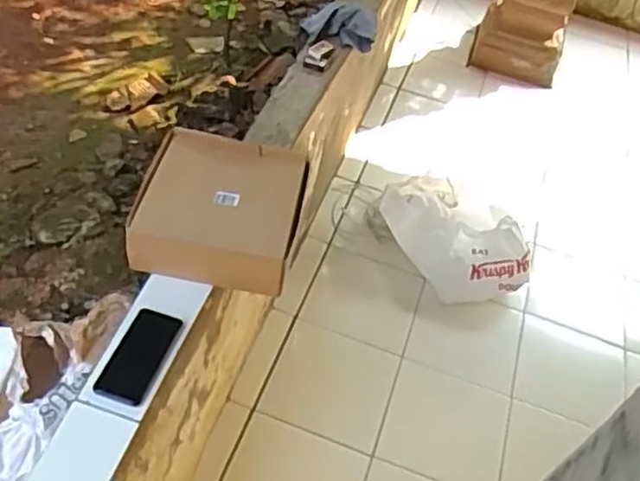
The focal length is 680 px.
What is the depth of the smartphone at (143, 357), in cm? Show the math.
Edges: (160, 312), (113, 399)
Real size across the line of sight ~ 14.9 cm
Size in pixels = sqrt((160 - 113)**2 + (399 - 312)**2) = 99 px
Depth = focal length * real size / size in pixels = 680 * 14.9 / 99 = 102.3 cm
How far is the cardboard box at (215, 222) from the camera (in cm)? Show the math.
Edges: (137, 195), (296, 227)
Real size across the line of sight ~ 28.3 cm
Size in pixels = sqrt((296 - 137)**2 + (227 - 195)**2) = 162 px
Depth = focal length * real size / size in pixels = 680 * 28.3 / 162 = 118.8 cm
